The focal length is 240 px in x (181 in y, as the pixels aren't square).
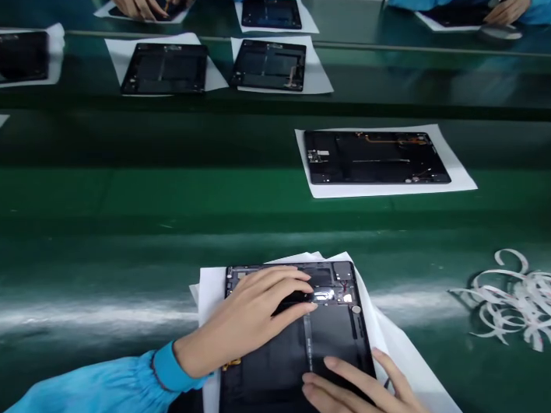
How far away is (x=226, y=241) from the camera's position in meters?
0.322

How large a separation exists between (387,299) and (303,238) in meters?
0.147

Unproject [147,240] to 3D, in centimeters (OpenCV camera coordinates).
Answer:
(-16.7, 6.1, 32.5)

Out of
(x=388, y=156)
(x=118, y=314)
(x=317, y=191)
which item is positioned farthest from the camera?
(x=388, y=156)

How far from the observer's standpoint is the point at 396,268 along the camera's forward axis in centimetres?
30.1

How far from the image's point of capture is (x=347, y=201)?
0.370 m

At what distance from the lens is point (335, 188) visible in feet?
1.264

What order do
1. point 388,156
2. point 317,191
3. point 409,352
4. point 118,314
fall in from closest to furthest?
point 409,352, point 118,314, point 317,191, point 388,156

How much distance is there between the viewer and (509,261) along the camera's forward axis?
30.6 cm

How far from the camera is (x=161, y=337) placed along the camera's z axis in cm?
25.4

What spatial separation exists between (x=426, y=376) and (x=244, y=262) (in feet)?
0.855

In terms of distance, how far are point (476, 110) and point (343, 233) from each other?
1.222m

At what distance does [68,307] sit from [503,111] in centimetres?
162.3

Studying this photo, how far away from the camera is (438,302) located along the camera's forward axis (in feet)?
0.903

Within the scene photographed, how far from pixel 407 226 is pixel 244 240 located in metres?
0.234

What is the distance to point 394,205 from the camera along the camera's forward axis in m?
0.369

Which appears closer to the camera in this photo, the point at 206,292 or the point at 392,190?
the point at 206,292

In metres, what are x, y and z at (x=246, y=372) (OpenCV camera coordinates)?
(-0.030, 0.226, 0.224)

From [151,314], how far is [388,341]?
0.270m

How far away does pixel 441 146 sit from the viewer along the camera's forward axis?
0.449 meters

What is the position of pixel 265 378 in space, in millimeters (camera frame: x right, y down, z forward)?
(-10, 231, 219)

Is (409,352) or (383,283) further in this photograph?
(383,283)

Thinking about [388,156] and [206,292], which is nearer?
[206,292]
